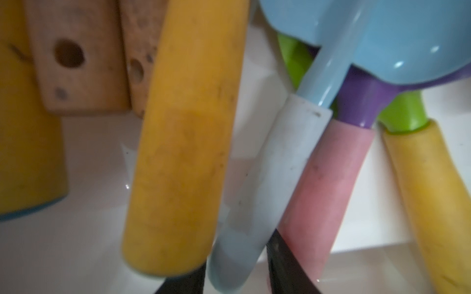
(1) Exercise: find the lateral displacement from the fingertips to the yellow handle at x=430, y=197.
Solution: Looks like 8 centimeters right.
